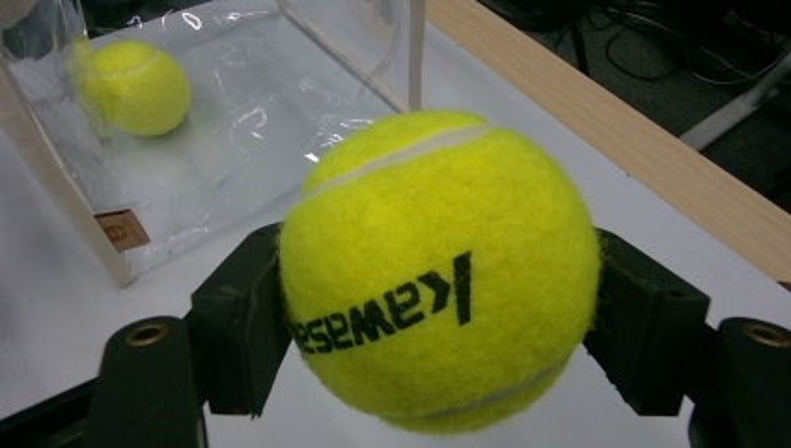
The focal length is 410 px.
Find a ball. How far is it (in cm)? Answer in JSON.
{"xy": [439, 271], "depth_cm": 6.3}
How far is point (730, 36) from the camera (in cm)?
148.2
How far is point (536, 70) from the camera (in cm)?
41.4
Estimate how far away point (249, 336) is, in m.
0.07
